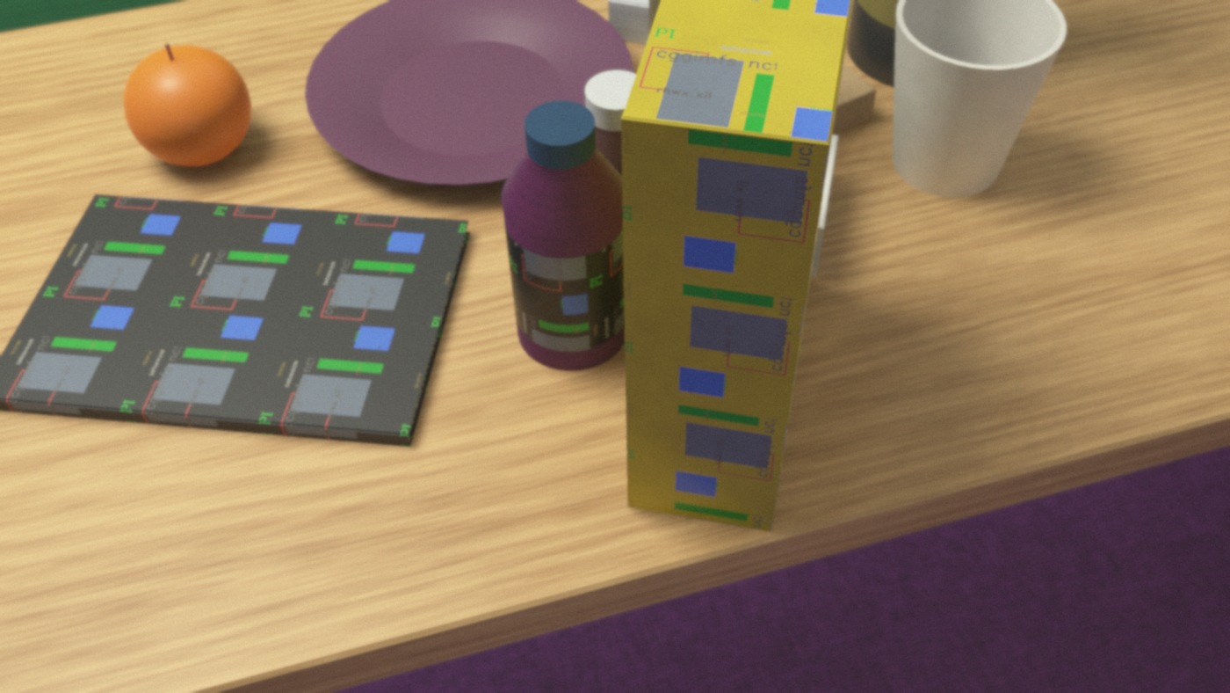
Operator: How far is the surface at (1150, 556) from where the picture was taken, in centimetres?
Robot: 159.8 cm.
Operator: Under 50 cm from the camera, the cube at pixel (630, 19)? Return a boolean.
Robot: False
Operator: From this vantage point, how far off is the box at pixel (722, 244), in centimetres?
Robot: 40.9 cm.
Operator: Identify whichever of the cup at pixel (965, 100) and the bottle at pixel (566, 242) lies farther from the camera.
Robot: The cup.
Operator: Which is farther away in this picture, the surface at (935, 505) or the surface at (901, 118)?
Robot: The surface at (901, 118).
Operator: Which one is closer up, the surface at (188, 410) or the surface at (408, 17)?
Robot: The surface at (188, 410).
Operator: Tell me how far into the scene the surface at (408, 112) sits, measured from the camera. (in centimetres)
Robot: 72.3 cm.
